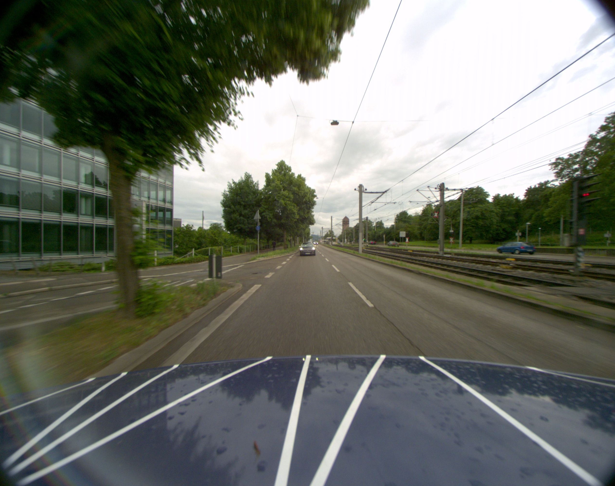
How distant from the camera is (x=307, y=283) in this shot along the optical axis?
877 centimetres

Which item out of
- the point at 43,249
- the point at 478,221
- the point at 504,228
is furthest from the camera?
the point at 504,228

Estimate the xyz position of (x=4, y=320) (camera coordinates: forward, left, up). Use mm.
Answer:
(5204, 7128, -1816)

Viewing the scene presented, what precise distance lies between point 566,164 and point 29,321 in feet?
165

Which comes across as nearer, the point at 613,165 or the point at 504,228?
the point at 613,165

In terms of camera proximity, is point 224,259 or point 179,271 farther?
point 224,259

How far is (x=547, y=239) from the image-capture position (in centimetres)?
4789

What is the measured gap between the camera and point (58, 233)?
2252cm

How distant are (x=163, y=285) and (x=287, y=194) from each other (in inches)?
883

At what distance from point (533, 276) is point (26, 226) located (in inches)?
1656

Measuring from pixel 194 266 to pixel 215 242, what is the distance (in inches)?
2359

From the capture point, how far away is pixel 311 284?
27.4 feet

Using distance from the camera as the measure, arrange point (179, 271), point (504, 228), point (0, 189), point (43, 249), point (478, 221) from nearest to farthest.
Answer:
point (179, 271), point (0, 189), point (43, 249), point (478, 221), point (504, 228)

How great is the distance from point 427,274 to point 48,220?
3278cm

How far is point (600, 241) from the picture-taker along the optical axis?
41775 mm

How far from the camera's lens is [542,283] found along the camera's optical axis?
8.66m

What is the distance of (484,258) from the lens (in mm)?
19773

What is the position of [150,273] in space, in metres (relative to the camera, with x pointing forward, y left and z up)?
(4.09, 2.91, -0.57)

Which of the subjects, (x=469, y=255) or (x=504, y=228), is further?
(x=504, y=228)

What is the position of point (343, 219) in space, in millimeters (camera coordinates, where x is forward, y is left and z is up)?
(57181, -9256, 6200)

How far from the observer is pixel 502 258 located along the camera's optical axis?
19495 mm

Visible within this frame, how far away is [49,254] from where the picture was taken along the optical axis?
71.2ft

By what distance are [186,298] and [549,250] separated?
3540cm
